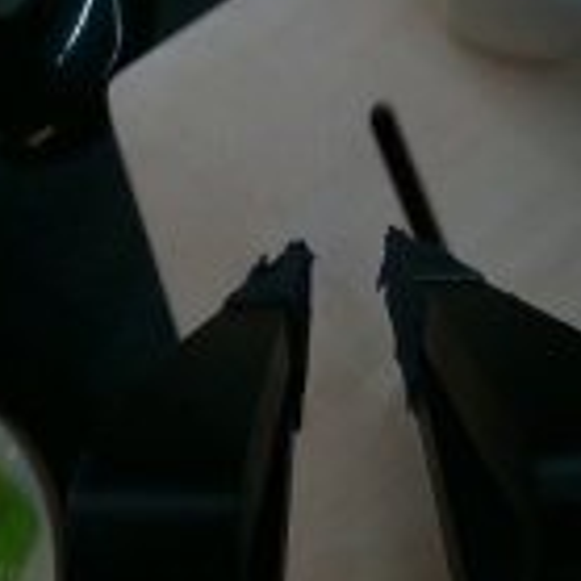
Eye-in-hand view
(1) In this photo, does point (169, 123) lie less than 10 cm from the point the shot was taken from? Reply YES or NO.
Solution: NO
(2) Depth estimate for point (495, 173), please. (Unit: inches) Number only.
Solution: 7.3
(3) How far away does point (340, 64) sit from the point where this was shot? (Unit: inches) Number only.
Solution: 7.6
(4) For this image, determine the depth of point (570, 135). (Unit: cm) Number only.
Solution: 18.3
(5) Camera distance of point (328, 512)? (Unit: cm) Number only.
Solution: 18.5
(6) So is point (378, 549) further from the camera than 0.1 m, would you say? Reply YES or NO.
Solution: YES
